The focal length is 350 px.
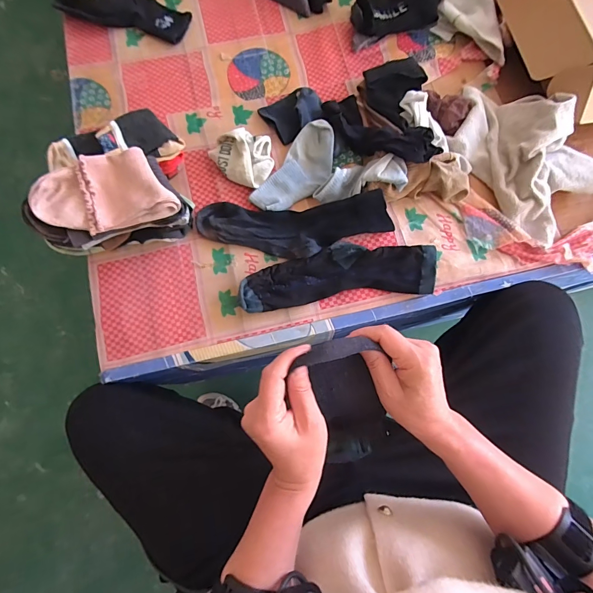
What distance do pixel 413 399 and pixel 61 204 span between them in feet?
1.587

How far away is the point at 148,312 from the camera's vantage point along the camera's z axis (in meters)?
0.525

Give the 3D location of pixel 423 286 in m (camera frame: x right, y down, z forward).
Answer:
(0.190, -0.015, 0.521)

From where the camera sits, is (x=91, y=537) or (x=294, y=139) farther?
(x=91, y=537)

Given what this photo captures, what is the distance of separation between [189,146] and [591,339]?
1.229m

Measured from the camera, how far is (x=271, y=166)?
56.7 cm

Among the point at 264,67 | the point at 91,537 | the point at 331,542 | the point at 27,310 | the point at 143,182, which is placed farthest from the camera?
the point at 27,310

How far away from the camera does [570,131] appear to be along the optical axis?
1.812ft

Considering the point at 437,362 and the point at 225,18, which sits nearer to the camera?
the point at 437,362

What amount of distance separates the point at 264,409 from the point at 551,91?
26.53 inches

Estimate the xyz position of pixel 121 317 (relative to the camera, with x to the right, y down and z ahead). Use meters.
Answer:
(-0.262, 0.031, 0.523)

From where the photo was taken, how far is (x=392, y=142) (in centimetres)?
52.4

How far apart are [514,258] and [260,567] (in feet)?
1.766

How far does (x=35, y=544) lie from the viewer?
93.2cm

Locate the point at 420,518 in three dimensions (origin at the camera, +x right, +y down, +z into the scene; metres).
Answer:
(0.129, 0.230, 0.360)

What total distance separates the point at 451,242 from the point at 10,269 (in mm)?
1286

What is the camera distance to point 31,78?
1.317 metres

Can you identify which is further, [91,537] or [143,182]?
[91,537]

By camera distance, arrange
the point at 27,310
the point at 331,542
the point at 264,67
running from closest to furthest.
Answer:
the point at 331,542 < the point at 264,67 < the point at 27,310

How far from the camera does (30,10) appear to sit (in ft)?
4.507

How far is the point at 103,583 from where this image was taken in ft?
3.023

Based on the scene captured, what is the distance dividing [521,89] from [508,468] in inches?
25.16

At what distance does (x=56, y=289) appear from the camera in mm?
1133
